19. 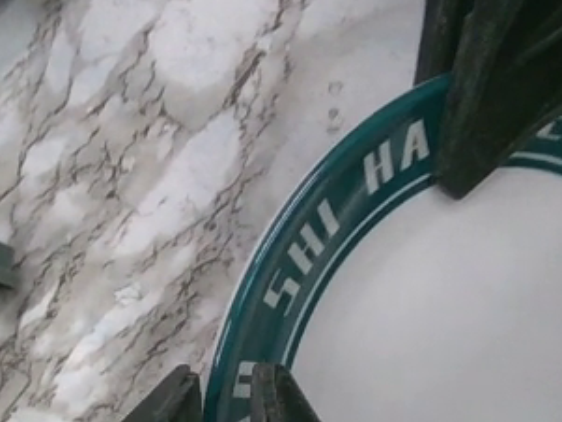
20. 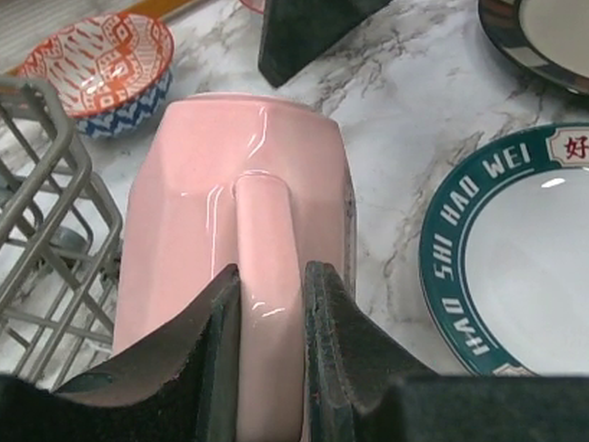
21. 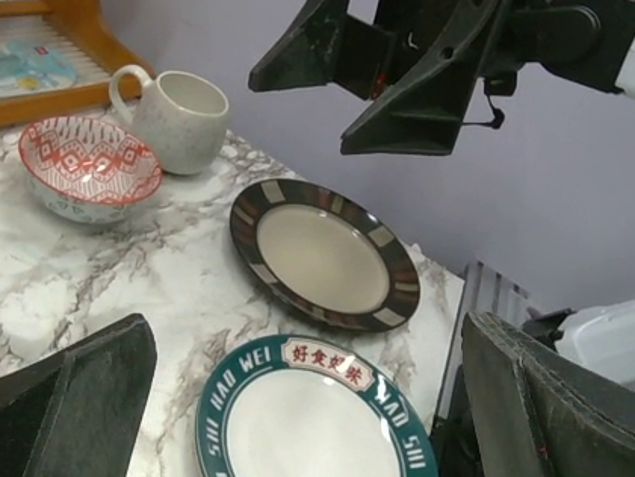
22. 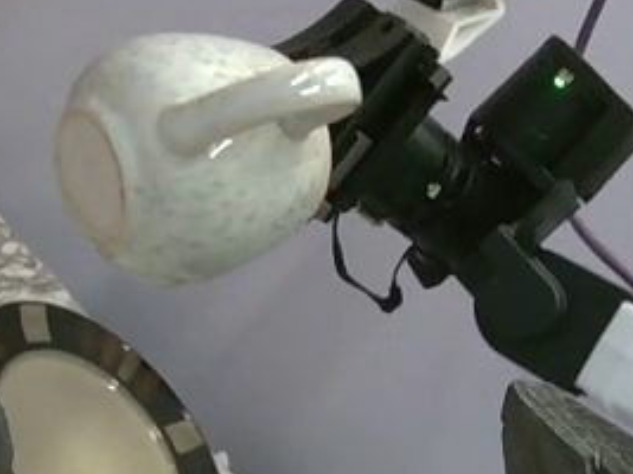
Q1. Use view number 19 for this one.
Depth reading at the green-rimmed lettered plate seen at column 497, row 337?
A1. about 20.2 cm

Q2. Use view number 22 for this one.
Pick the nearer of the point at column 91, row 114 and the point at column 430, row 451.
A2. the point at column 91, row 114

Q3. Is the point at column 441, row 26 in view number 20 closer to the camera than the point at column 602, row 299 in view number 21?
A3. yes

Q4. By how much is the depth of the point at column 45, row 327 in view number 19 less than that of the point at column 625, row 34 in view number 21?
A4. 8.8 cm

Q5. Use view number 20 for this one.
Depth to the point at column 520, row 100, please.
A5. about 41.0 cm

